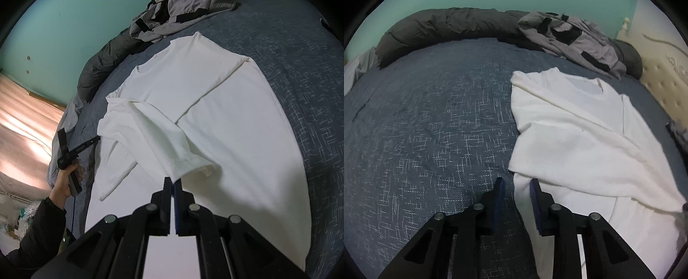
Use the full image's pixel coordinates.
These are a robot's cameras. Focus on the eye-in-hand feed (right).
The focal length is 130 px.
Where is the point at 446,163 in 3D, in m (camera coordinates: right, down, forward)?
(-0.076, 0.020, 0.128)

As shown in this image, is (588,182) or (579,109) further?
(579,109)

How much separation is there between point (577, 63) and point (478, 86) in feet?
1.510

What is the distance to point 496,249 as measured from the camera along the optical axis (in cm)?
9.1

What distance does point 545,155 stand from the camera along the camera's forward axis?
0.438ft

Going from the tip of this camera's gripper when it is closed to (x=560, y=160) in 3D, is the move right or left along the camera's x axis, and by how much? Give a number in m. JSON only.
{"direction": "right", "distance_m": 0.048}

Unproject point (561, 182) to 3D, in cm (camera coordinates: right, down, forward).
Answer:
(4.6, 3.9, 12.7)

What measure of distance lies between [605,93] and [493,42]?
475 millimetres

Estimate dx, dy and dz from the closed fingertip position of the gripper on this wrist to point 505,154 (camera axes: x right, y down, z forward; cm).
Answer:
(-1.2, -2.4, 1.7)

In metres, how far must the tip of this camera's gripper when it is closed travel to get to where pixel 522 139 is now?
0.041

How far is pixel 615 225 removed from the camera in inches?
4.26

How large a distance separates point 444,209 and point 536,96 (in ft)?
0.649

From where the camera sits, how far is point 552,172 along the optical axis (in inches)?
5.04

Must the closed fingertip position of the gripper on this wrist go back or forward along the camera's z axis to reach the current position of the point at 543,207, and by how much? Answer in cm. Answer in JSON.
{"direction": "back", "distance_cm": 5.1}

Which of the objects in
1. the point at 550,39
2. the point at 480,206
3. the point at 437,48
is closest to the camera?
the point at 480,206

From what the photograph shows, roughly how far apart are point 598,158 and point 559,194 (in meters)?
0.078

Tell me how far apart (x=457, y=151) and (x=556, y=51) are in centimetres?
54.9

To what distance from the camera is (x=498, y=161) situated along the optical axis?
0.463 ft

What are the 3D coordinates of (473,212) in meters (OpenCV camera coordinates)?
(-0.026, 0.041, 0.071)

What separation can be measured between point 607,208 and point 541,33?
25.96 inches

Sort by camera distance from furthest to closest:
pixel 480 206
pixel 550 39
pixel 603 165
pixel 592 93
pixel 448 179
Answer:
1. pixel 550 39
2. pixel 592 93
3. pixel 603 165
4. pixel 448 179
5. pixel 480 206

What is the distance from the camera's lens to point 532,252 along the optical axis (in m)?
0.093

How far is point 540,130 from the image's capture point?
0.468 feet

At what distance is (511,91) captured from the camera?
220mm

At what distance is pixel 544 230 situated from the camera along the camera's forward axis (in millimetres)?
62

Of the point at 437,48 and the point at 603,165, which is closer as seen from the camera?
the point at 603,165

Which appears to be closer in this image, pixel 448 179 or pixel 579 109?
pixel 448 179
